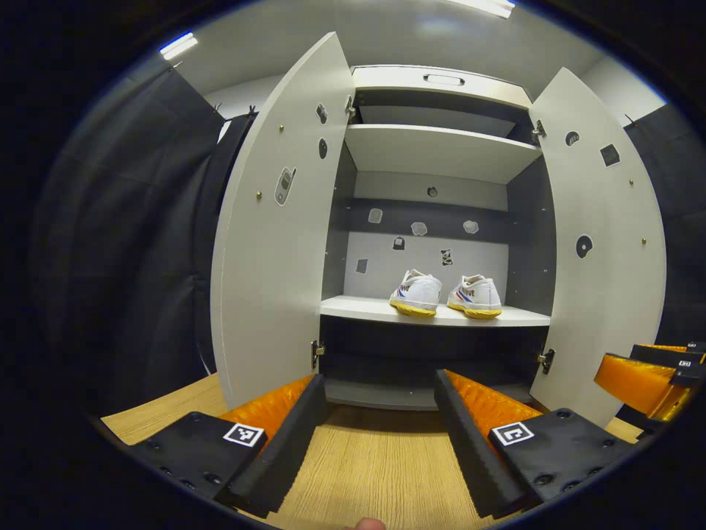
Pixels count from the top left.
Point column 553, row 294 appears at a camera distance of thirty-five centimetres.
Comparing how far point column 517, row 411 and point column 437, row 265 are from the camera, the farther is point column 437, row 265.
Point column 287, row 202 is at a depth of twenty-seven centimetres.
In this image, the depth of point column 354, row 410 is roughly forty-seven centimetres.
